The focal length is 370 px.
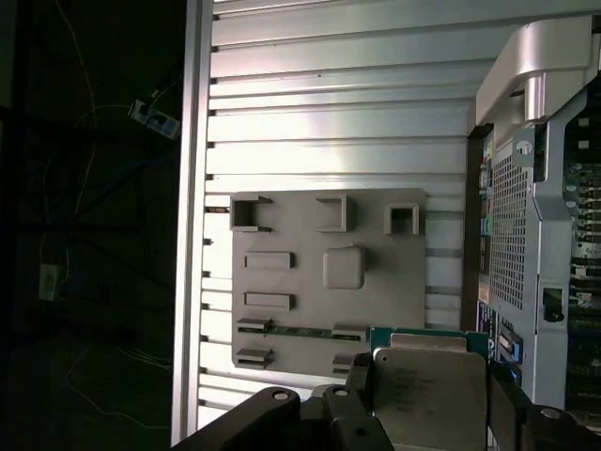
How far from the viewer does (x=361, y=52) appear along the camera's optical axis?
1.330ft

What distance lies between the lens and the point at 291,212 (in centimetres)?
41.7

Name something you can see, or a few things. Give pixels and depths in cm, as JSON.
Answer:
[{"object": "computer case", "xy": [512, 235], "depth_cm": 26.4}, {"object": "desk", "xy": [329, 122], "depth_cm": 41.4}, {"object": "grey tray", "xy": [300, 235], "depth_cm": 41.2}]

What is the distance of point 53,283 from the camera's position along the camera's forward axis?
1.368 metres

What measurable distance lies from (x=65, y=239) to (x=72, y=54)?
697mm

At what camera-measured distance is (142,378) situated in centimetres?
129.9

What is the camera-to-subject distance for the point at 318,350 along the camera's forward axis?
0.404m

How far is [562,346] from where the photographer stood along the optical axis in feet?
0.696

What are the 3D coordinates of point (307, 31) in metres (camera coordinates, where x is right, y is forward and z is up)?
(0.010, 0.421, 0.229)

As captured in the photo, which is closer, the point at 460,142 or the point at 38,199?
the point at 460,142

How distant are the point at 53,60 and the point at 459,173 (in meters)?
1.632

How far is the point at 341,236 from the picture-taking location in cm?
40.2

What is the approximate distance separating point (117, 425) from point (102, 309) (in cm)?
41.5

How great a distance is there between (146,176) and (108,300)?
1.538ft

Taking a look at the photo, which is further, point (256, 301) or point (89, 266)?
point (89, 266)

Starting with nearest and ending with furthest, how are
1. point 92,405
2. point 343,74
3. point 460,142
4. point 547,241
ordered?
point 547,241, point 460,142, point 343,74, point 92,405

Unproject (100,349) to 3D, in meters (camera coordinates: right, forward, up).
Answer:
(-0.722, 1.342, -0.426)

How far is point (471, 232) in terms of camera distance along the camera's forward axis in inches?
14.16
